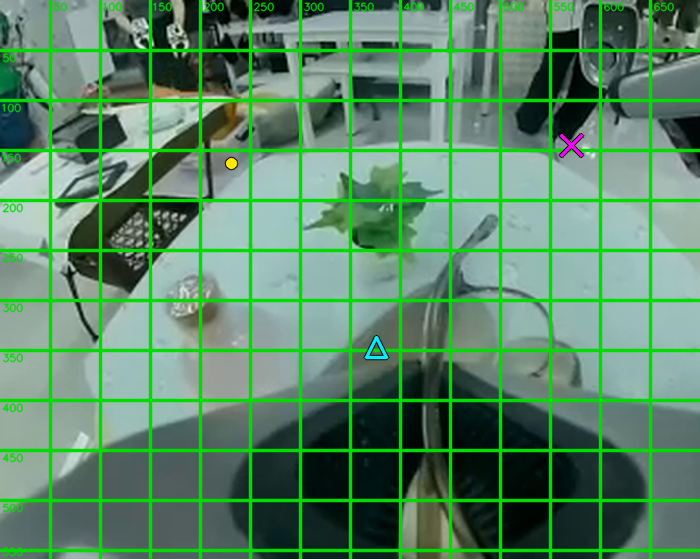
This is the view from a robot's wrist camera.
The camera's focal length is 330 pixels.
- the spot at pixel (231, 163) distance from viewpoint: 171.2cm
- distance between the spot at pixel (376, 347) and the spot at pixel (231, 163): 177.7cm
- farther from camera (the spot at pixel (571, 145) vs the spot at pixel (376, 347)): the spot at pixel (571, 145)
